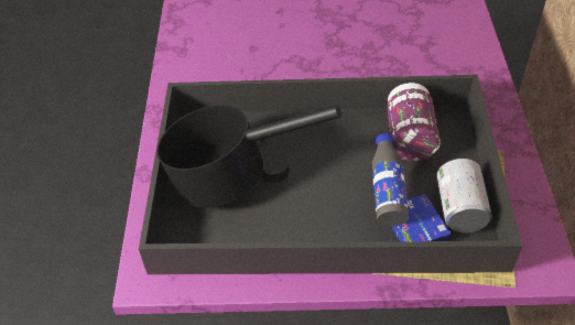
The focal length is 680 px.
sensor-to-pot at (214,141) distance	1.3 m
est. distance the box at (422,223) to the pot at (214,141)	0.4 m
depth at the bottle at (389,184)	1.1 m
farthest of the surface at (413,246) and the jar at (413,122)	the jar at (413,122)
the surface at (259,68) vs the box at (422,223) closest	the box at (422,223)
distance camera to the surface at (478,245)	1.1 m
